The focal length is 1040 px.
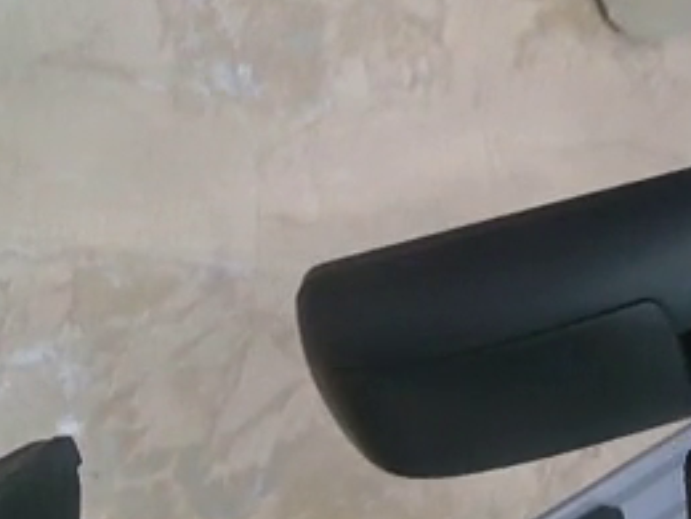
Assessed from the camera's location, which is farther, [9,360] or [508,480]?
[508,480]

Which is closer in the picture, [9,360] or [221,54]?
[9,360]

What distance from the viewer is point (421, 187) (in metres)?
0.435

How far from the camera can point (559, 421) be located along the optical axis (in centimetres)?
17.1

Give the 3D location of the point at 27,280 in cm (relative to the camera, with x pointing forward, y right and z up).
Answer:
(31.8, -9.4, -0.7)

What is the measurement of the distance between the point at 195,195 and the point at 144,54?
0.161 feet

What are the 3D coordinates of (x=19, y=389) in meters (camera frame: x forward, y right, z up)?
(0.319, -0.097, -0.039)

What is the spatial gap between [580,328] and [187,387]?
223 mm

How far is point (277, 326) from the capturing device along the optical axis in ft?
1.271

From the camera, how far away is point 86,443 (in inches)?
13.22

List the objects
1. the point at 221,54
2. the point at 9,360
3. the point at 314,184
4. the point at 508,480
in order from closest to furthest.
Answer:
the point at 9,360 < the point at 221,54 < the point at 314,184 < the point at 508,480

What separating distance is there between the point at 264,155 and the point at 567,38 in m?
0.196

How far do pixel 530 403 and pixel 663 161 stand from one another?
0.436 m

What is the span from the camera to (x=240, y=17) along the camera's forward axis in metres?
0.365

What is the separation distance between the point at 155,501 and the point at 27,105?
5.38 inches

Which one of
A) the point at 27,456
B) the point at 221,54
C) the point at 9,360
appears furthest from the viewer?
the point at 221,54

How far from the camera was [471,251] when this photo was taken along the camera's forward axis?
166 millimetres

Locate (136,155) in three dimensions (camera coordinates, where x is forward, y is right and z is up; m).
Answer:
(0.340, -0.066, 0.033)

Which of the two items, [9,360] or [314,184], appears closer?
[9,360]

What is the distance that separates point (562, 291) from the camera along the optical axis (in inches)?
6.28

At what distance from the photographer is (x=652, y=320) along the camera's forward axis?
0.158 m

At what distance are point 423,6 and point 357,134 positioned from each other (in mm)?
64

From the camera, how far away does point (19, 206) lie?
0.315m
